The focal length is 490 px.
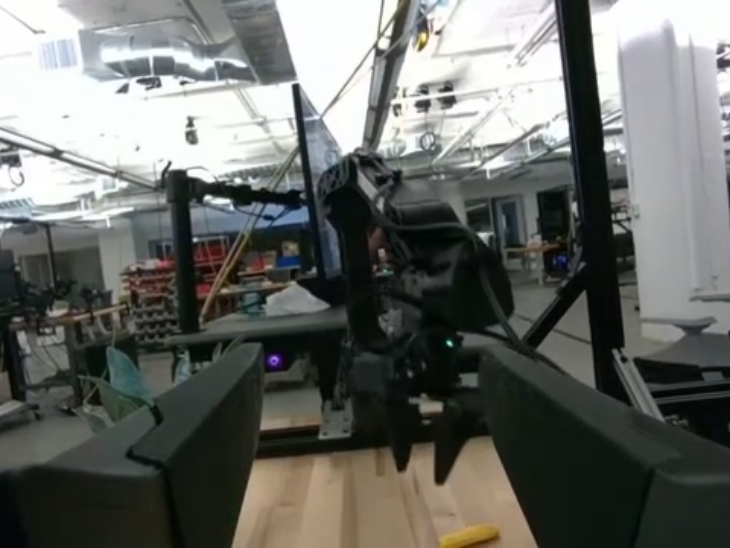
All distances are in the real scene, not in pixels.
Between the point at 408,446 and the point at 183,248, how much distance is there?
2.271 feet

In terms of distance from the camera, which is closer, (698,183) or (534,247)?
(698,183)

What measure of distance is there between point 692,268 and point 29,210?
5.469 meters

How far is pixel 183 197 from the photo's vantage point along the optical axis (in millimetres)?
1028

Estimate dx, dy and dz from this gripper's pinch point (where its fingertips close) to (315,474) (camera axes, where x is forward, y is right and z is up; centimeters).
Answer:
(52.3, -6.7, -24.0)

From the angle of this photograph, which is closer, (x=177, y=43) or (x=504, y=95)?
(x=177, y=43)

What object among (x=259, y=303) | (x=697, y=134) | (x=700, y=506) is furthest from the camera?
(x=697, y=134)

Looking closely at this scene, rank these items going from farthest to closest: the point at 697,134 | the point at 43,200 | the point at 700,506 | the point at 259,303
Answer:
the point at 43,200 > the point at 697,134 > the point at 259,303 > the point at 700,506

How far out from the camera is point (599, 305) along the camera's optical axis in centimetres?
69.5

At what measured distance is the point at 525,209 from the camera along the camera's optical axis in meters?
5.001

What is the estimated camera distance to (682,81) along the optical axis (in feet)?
10.439

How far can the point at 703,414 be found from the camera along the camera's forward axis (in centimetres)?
70.4

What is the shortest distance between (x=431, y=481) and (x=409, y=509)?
62mm

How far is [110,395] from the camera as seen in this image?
15.63 inches

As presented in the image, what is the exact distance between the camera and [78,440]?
2734mm

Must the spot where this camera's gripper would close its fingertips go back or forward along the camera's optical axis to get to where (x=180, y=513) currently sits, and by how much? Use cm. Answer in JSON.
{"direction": "back", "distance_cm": 5.0}

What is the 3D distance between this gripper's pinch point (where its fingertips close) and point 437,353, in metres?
0.366

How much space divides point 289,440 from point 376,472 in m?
0.156

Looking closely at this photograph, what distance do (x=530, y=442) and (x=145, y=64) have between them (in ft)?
12.432

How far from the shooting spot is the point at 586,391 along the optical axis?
0.269ft

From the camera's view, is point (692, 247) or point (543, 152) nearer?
point (692, 247)

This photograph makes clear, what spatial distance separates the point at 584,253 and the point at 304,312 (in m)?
0.652

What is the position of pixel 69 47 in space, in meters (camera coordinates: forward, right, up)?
(3.108, -1.960, 1.498)

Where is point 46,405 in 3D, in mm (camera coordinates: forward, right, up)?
(3360, -2303, -952)

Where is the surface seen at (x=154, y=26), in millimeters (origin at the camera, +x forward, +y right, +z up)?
(3171, -1403, 1645)

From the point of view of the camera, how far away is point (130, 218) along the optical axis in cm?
472.8

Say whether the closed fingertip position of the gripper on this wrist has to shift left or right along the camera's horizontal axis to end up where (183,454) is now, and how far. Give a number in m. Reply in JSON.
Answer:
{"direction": "left", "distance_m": 0.025}
